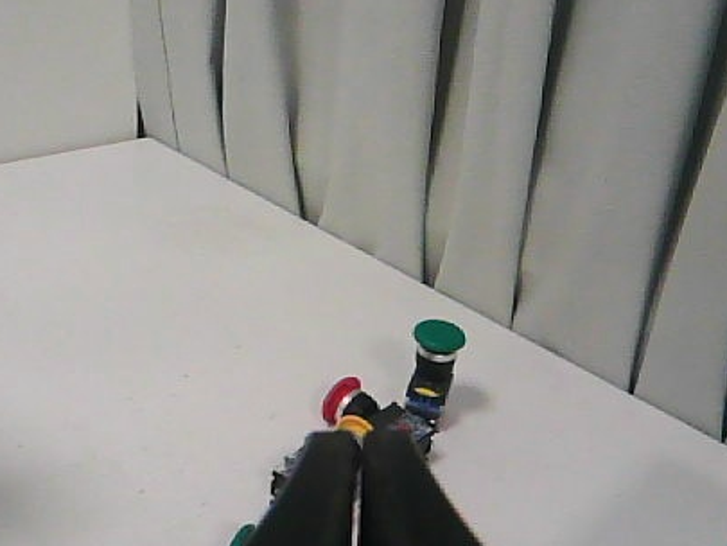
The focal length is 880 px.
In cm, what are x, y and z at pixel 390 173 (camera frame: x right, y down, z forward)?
(2.5, -9.2, 81.6)

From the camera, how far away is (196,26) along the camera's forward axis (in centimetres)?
91.3

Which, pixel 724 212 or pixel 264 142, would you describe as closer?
pixel 724 212

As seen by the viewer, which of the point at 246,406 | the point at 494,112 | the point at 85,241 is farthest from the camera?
the point at 85,241

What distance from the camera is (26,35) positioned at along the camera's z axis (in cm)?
93.5

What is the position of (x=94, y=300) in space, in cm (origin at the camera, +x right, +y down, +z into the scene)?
(-22.8, 2.4, 74.7)

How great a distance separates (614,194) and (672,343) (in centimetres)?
12.1

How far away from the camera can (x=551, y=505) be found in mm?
589

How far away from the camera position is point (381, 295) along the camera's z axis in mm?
809

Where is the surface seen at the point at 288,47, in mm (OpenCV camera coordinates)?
(-73, -217, 856)

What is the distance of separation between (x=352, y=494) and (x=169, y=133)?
3.268 feet

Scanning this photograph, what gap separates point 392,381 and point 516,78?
9.92 inches

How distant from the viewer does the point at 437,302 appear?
807mm

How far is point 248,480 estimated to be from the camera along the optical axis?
578 millimetres

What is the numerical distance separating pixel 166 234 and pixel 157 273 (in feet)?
0.256

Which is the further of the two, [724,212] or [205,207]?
[205,207]

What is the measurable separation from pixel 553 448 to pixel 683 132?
23.9 centimetres

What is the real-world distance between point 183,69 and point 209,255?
9.63 inches

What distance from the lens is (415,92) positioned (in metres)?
0.759

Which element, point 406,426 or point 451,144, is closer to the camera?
point 406,426

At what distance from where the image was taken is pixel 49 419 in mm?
608

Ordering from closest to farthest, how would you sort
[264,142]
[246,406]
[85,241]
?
[246,406] → [85,241] → [264,142]

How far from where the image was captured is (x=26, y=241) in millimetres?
821
